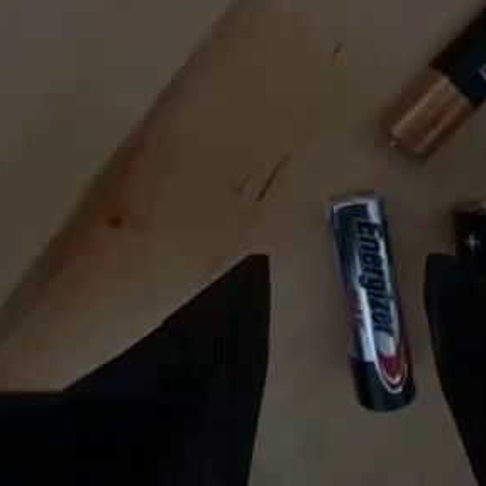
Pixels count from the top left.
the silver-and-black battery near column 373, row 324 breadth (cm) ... 1
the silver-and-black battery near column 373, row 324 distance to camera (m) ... 0.12
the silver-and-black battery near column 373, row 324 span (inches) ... 2
